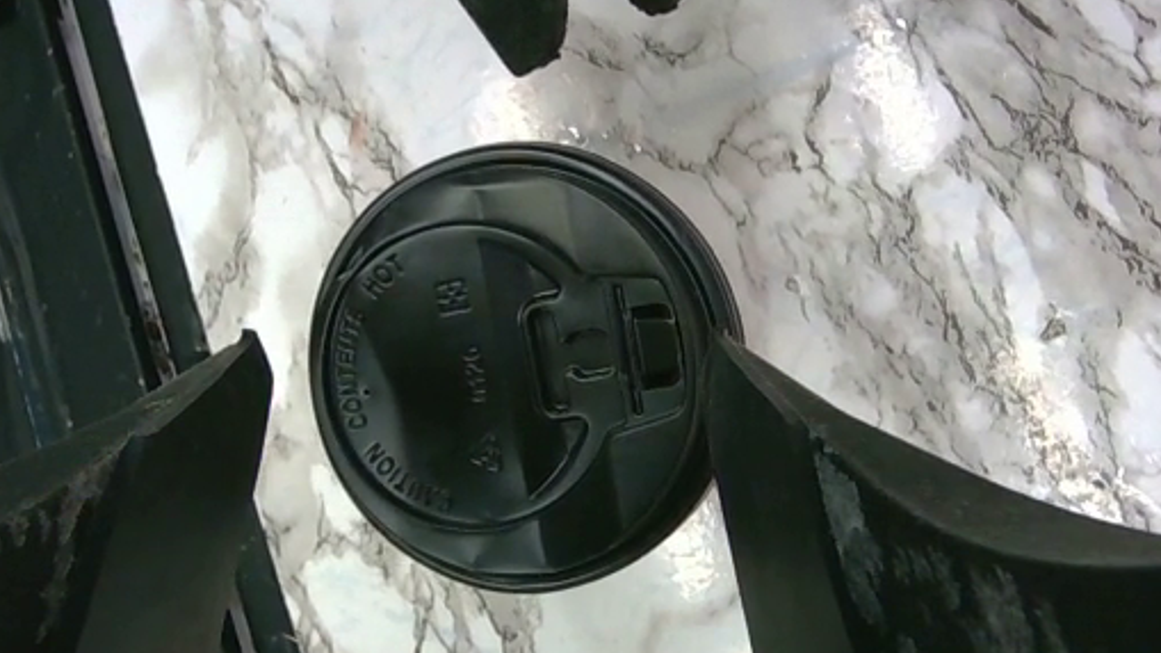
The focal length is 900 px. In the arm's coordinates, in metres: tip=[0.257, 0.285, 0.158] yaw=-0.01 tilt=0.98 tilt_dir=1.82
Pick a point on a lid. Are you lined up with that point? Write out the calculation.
Lid: at (521, 307)
Where the gripper would land if lowered vertically: (529, 358)
Offset right in the picture ≈ -0.001 m
Offset up in the picture ≈ 0.010 m
Picture right, in the arm's axes = (cos(yaw), sin(yaw)) = (cos(-0.01), sin(-0.01)) = (1.000, -0.010)
Picture up, in the arm's axes = (-sin(yaw), cos(yaw)) = (0.010, 1.000)
Move = offset right * picture right + offset up * picture up = -0.001 * (1.000, -0.010) + 0.010 * (0.010, 1.000) = (-0.001, 0.010) m
Target = tip + move = (0.257, 0.285) + (-0.001, 0.010) = (0.256, 0.295) m
Length of the move = sqrt((-0.001)^2 + 0.010^2) = 0.010 m
Lined up (within 0.02 m)? 0.010 < 0.02, so yes
